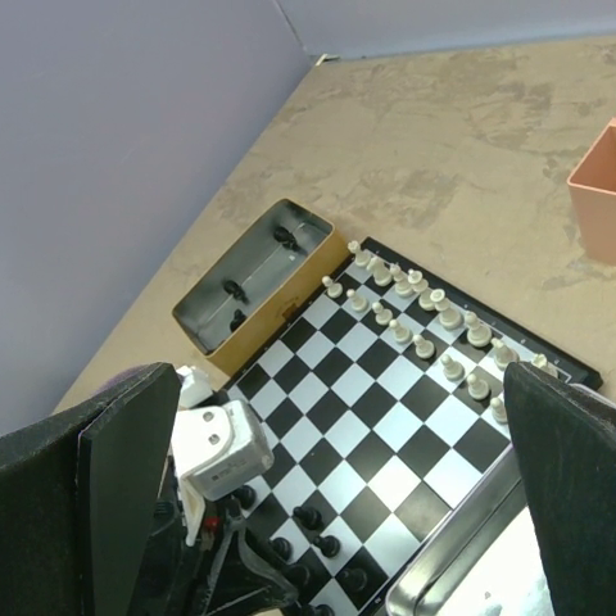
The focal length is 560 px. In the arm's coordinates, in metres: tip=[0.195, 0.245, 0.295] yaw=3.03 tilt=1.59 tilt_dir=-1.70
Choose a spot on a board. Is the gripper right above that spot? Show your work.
Board: at (394, 411)
Where the gripper would land: (555, 599)
Offset right in the image ≈ -0.091 m
Offset up in the image ≈ 0.151 m
Image right, in the arm's axes = (cos(yaw), sin(yaw)) = (cos(3.03), sin(3.03)) = (-0.994, 0.111)
Image up, in the arm's axes = (-sin(yaw), cos(yaw)) = (-0.111, -0.994)
Move = offset right × image right + offset up × image up = -0.091 × (-0.994, 0.111) + 0.151 × (-0.111, -0.994) = (0.074, -0.160) m
Target = tip + move = (0.195, 0.245) + (0.074, -0.160) = (0.269, 0.085) m
Length of the move = √(0.074² + (-0.160)²) = 0.176 m
Lined up (within 0.02 m)? 0.176 ≥ 0.02, so no
